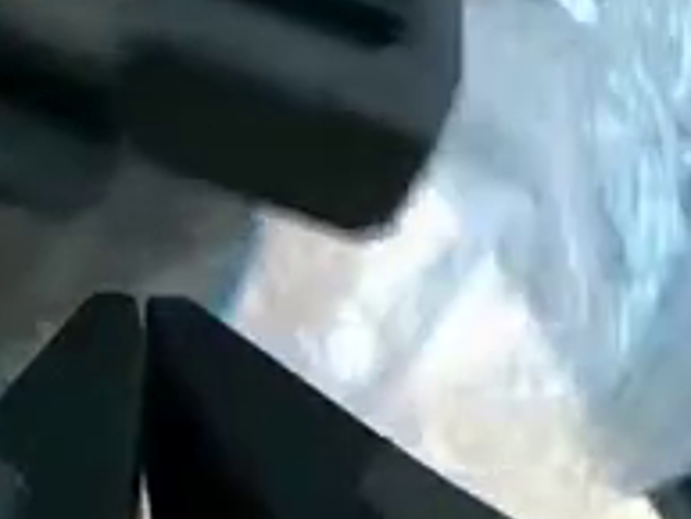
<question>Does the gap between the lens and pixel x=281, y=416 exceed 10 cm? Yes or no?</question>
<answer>No</answer>
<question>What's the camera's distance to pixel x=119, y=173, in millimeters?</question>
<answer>Looks like 138 mm.</answer>
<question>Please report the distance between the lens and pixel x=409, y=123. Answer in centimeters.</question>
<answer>12.0 cm from the camera.</answer>
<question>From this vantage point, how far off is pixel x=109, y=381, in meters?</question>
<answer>I'd estimate 0.084 m.</answer>
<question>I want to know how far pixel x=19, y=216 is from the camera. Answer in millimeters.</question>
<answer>About 135 mm.</answer>
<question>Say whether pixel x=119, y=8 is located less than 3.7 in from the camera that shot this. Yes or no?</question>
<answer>No</answer>
